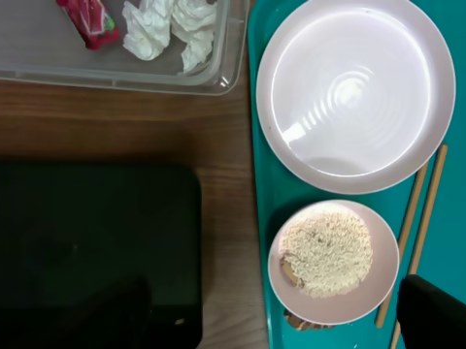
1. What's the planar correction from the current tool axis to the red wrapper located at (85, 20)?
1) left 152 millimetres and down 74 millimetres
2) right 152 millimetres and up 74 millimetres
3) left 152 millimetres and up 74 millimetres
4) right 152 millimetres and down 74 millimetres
3
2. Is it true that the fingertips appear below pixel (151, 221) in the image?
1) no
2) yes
2
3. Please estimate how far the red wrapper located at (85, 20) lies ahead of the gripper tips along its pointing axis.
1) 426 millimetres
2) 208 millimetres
2
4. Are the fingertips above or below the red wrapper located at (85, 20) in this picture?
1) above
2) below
2
